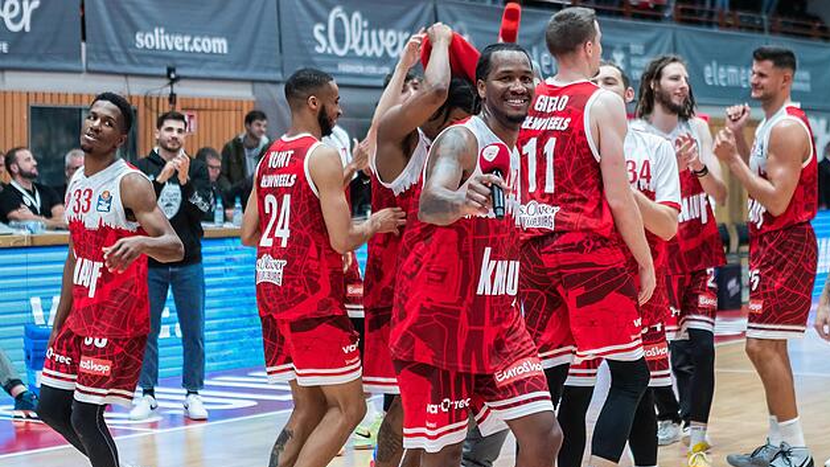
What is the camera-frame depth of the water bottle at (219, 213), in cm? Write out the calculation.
Edge pixels: (219, 197), (219, 226)
True size across the view: about 26.4 cm
Size in pixels = 226 - 197 = 29 px
Focal length: about 1430 px
Distance from the camera = focal length * true size / size in pixels = 1430 * 26.4 / 29 = 1301.8 cm
